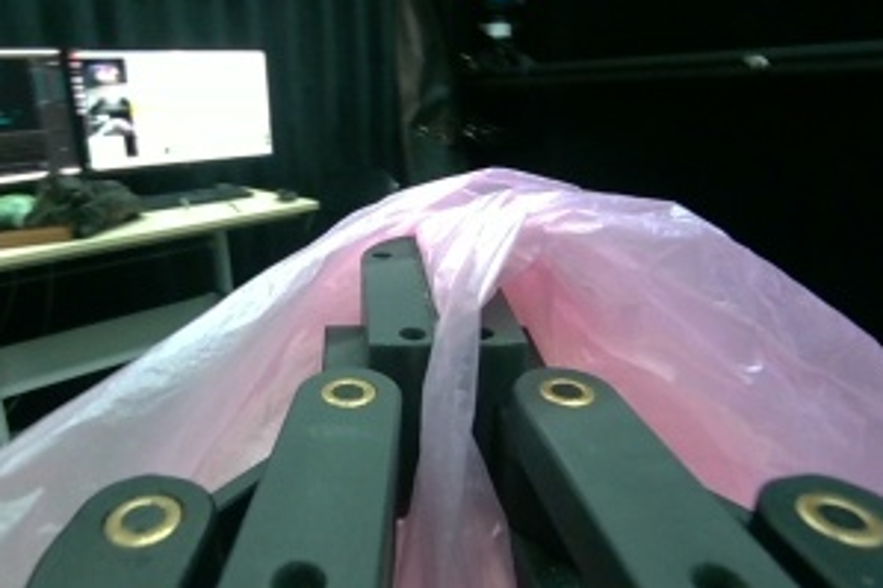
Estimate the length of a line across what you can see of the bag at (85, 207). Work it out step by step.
True size ≈ 23.3 cm
Edge pixels: (36, 202), (135, 214)
Apparent size = √((135 - 36)² + (214 - 202)²) = 100 px
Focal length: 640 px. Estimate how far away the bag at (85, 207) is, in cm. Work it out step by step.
Distance = focal length × true size / apparent size = 640 × 23.3 / 100 = 149.1 cm
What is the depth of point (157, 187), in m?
2.041
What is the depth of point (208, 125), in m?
2.027
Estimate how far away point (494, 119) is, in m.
1.465
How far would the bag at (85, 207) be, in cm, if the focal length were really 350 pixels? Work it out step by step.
Distance = focal length × true size / apparent size = 350 × 23.3 / 100 = 81.5 cm
